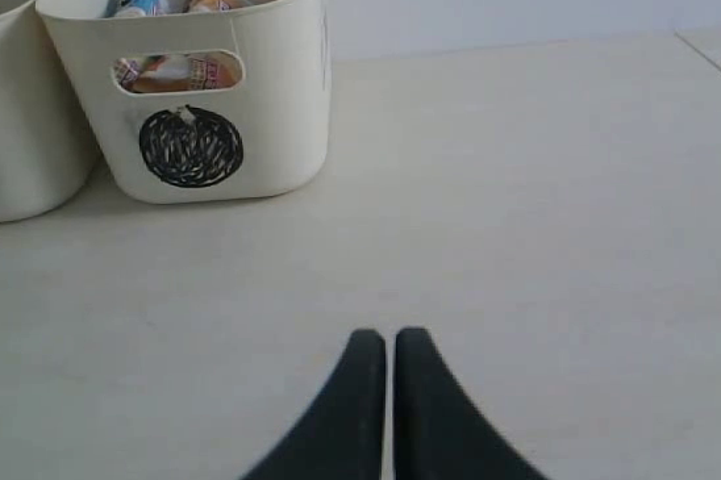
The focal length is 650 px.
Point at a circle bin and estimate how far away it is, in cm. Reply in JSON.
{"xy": [249, 138], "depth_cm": 43.5}
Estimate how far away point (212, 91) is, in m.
0.410
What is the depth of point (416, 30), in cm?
66.1
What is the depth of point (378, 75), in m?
0.639
